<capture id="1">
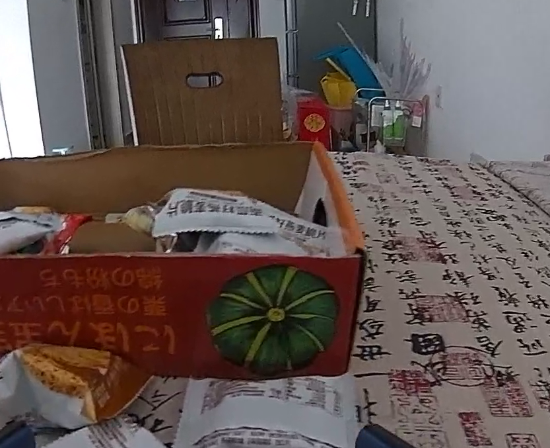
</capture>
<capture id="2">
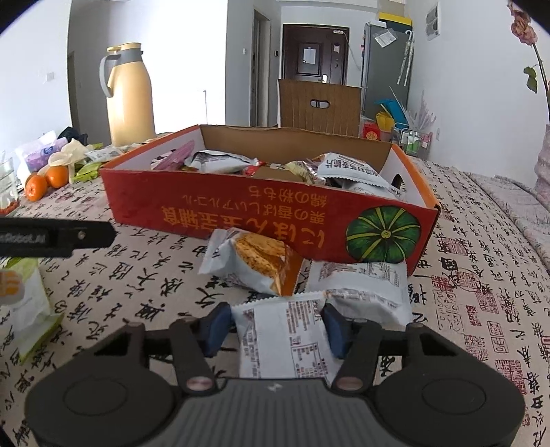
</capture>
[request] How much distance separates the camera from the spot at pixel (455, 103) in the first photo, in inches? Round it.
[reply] about 66 inches
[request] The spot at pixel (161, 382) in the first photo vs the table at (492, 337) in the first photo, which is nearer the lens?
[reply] the spot at pixel (161, 382) in the first photo
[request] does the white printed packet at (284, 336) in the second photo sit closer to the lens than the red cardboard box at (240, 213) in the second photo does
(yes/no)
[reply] yes
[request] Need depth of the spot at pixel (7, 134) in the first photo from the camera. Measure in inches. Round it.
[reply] about 102 inches
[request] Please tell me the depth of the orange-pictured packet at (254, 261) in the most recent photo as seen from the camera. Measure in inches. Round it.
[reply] about 7 inches
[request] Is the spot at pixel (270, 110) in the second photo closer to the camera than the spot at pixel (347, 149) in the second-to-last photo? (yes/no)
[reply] no
